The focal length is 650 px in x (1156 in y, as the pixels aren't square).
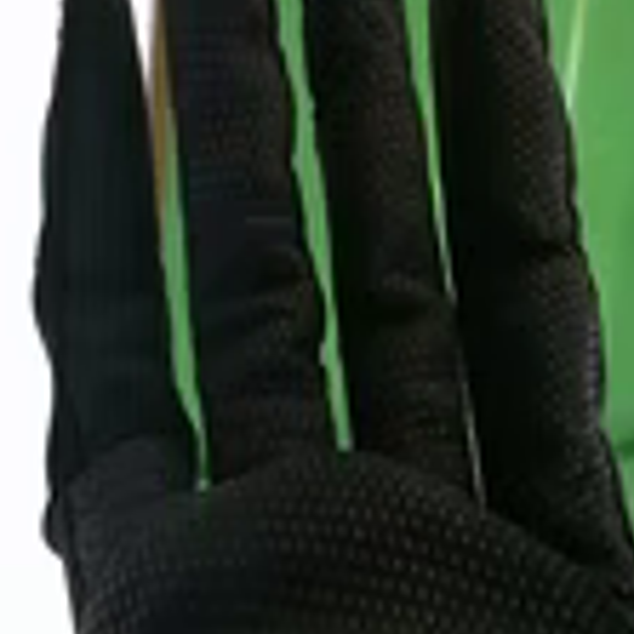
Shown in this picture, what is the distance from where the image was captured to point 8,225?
0.881 ft

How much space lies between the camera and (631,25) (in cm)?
123.1

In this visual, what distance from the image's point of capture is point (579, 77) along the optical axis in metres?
1.25

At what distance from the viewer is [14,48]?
25.3 cm

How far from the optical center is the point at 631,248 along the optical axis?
1.30 metres

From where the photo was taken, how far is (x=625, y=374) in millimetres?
1336

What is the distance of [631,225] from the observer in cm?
129.5
